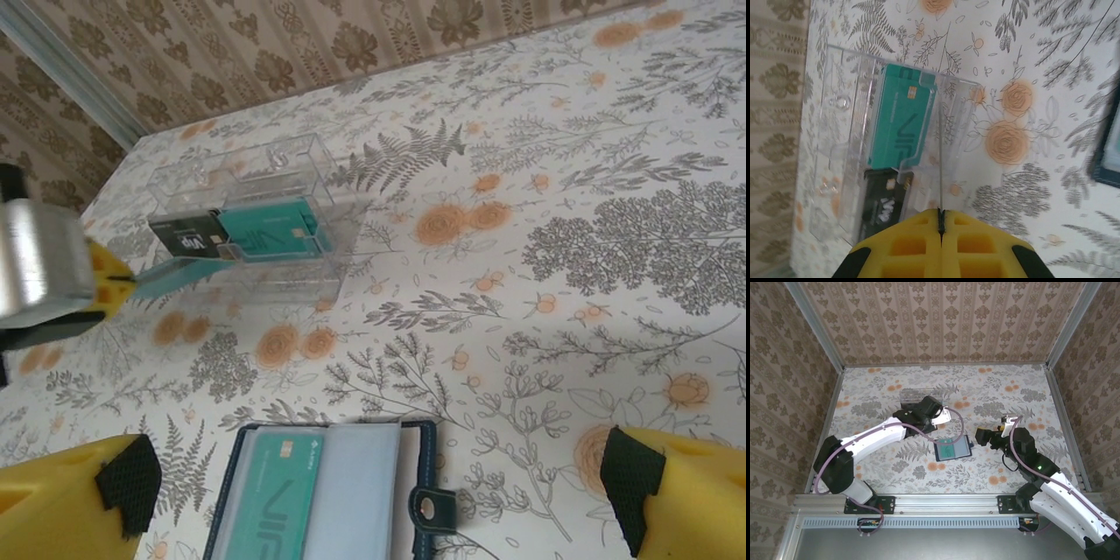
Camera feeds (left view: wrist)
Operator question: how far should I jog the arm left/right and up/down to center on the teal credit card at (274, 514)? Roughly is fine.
Left: 6 centimeters, down: 18 centimeters.
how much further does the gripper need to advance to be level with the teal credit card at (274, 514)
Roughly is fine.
Approximately 13 centimeters.
